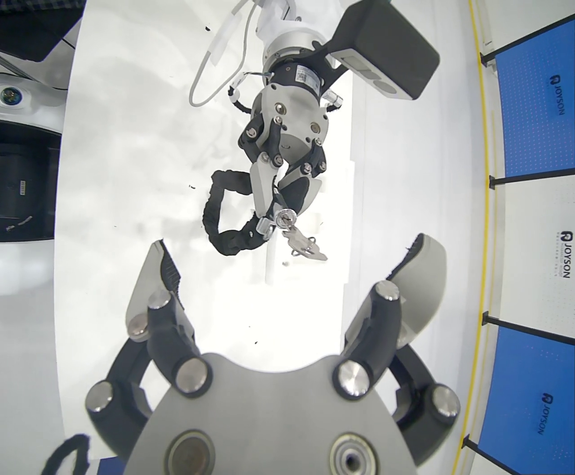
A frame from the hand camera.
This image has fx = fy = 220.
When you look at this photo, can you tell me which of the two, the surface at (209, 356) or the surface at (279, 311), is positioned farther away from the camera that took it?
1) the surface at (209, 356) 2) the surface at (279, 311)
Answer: 2
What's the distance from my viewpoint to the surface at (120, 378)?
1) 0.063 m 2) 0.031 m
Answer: 1
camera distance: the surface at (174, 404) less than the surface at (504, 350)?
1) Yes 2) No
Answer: 1
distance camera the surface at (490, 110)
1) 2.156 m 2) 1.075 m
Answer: 1
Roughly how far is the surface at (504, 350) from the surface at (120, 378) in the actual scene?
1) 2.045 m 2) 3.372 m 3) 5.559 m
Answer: 2
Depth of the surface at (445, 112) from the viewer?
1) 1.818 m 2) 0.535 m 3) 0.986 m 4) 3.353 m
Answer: 1
